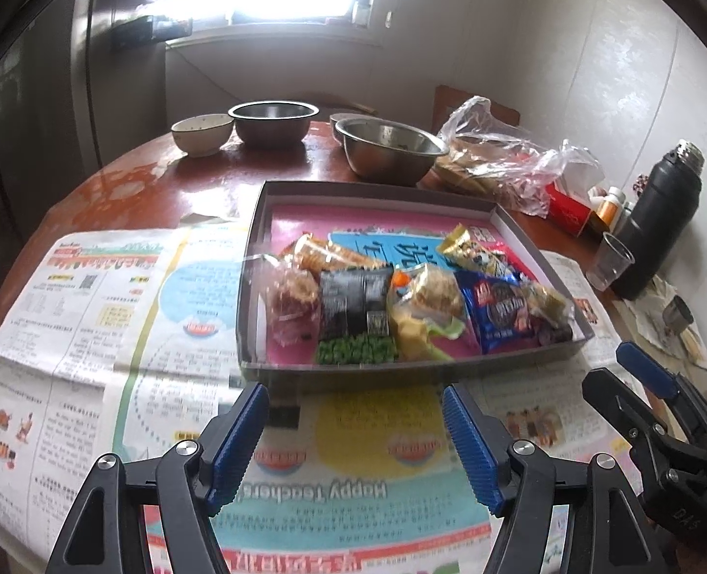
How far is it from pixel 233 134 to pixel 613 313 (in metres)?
0.738

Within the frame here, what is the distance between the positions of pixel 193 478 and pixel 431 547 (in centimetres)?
14.6

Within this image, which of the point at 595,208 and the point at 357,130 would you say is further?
the point at 595,208

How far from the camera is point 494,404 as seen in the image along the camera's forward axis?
199mm

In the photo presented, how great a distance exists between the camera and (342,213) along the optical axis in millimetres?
326

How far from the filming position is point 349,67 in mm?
1043

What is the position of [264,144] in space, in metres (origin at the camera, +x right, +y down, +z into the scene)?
(-0.154, -0.249, 0.469)

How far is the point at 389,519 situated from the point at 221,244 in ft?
0.885

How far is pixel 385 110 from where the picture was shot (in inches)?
47.18

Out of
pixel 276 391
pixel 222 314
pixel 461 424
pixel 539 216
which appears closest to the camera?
pixel 461 424

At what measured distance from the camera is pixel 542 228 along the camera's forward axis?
1.440 feet

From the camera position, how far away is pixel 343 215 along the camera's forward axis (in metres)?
0.325

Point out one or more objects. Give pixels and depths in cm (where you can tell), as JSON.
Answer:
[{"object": "newspaper", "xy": [95, 315]}, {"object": "snacks", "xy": [403, 299], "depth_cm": 21.4}, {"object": "black packet", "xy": [354, 299], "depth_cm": 18.8}, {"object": "shallow grey box", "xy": [414, 368], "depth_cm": 17.1}, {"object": "black flask", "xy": [657, 217]}, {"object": "clear-wrapped pastry", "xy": [293, 294]}]

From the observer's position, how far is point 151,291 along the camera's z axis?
8.67 inches

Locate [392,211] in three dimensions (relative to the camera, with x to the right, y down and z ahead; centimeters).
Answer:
(4.6, -9.0, 34.9)

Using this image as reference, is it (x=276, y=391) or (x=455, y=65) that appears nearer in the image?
(x=276, y=391)

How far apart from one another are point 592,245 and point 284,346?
589 mm

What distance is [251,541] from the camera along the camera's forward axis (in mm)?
113
